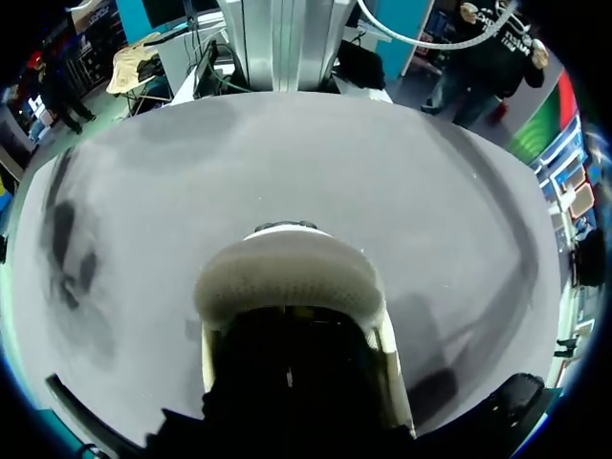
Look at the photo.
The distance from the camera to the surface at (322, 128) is 0.21 m.
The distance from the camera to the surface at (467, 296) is 0.15 m.
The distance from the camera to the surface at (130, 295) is 0.13 m.
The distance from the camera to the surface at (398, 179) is 0.19 m.
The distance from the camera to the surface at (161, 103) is 1.25 m.
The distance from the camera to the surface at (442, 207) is 0.18 m.
